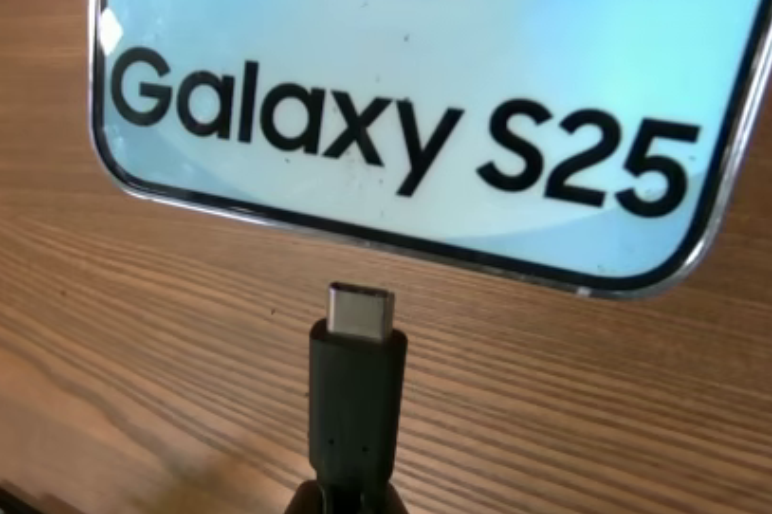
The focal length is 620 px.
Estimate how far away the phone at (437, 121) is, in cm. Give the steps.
Real span ≈ 7.1 cm
Opposite edges: (90, 121), (753, 121)
Span in pixels = 753 − 90 = 663 px
Distance from the camera = focal length × real span / span in pixels = 620 × 7.1 / 663 = 6.6 cm
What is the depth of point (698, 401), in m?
0.258
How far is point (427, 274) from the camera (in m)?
0.318
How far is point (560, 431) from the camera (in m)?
0.287
